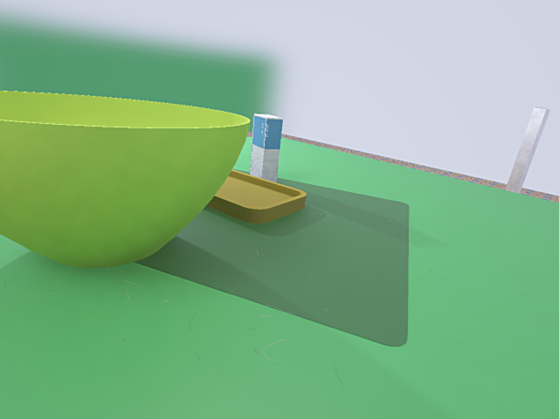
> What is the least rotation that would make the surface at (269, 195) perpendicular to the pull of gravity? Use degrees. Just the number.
0
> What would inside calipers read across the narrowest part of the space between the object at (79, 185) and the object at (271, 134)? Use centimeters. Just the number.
13.9
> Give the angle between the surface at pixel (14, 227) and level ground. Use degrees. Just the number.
56
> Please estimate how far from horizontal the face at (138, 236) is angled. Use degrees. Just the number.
53
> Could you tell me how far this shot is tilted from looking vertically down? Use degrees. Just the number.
70
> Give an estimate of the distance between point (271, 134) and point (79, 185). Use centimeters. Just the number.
33.7
